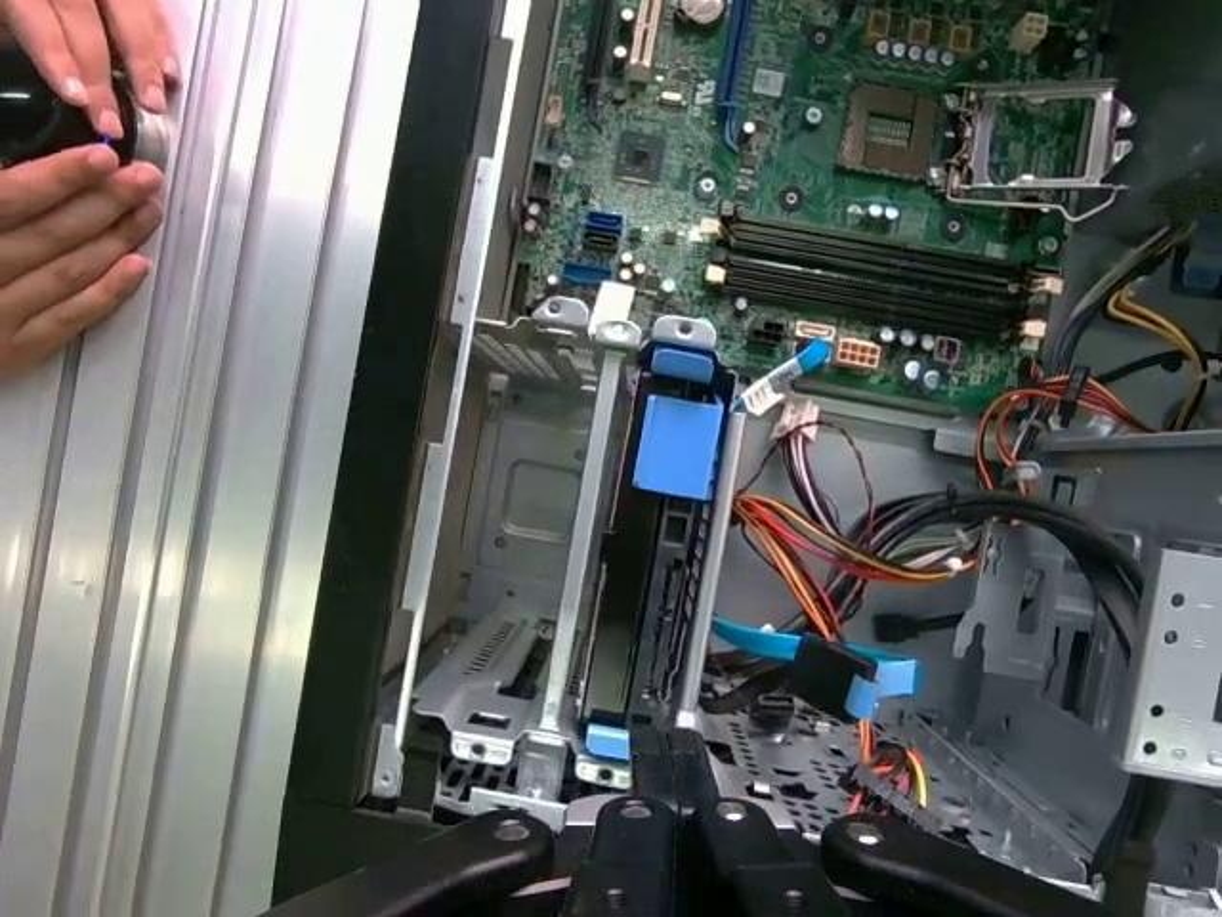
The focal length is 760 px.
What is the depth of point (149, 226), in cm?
36.1
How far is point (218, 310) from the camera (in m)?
0.37
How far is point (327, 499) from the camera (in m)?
0.37
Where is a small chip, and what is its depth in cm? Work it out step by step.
Position in the image: (642, 151)
Endpoints: (636, 182), (644, 135)
Size in the image = √((644 - 636)² + (182 - 135)²) = 48 px
Physical size ≈ 2.2 cm
Depth = focal length · physical size / size in the image = 760 · 2.2 / 48 = 34.8 cm
